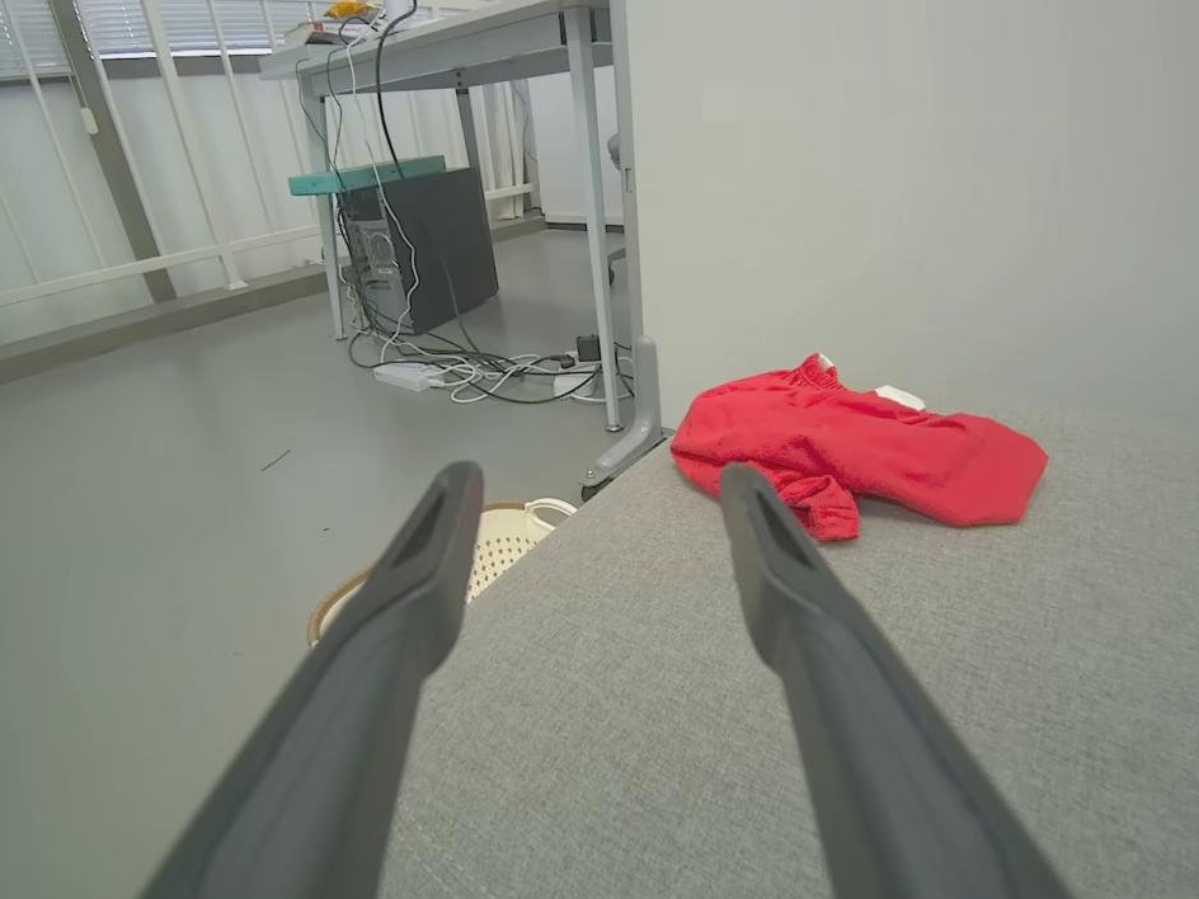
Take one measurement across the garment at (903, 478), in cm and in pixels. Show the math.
True size: about 20.4 cm
Opposite edges: (695, 399), (1018, 522)
Size in the image = sqrt((1018 - 695)^2 + (522 - 399)^2) = 346 px
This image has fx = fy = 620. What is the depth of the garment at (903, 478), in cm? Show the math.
Distance from the camera = focal length * true size / size in the image = 620 * 20.4 / 346 = 36.6 cm
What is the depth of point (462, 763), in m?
0.24
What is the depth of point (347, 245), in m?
1.91
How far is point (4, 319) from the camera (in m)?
2.08
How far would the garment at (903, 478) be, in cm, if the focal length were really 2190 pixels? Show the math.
Distance from the camera = focal length * true size / size in the image = 2190 * 20.4 / 346 = 129.1 cm
